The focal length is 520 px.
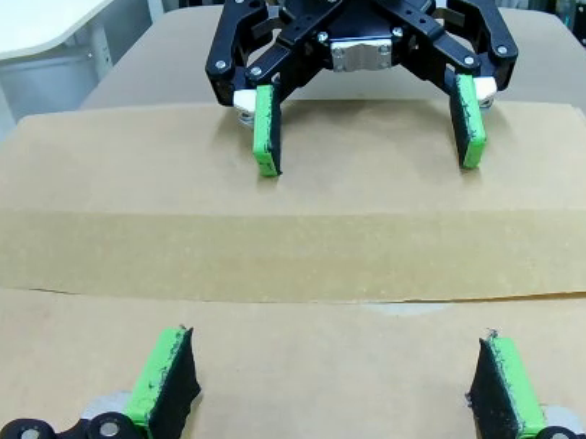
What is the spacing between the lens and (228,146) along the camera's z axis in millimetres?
253

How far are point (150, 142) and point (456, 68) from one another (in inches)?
6.17

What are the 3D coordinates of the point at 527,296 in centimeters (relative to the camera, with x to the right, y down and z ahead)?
(8.1, 2.7, 16.7)

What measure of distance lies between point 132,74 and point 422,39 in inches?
17.58

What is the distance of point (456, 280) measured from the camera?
17.7 cm

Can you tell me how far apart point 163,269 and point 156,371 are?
7.8 centimetres

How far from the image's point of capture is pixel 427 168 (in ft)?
0.773

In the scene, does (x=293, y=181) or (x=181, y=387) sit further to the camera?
(x=293, y=181)

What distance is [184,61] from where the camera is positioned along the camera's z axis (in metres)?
0.602

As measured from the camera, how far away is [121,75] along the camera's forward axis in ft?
1.954

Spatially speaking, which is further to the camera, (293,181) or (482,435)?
(293,181)

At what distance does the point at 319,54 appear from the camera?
0.256 m

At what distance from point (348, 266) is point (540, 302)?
70 millimetres

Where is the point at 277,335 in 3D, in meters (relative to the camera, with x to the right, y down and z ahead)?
(-0.005, 0.038, 0.166)

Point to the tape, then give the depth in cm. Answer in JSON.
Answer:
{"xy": [280, 257], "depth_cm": 19.4}

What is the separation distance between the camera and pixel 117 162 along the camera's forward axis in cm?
25.2

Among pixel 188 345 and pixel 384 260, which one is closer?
pixel 188 345

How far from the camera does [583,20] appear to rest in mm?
1372
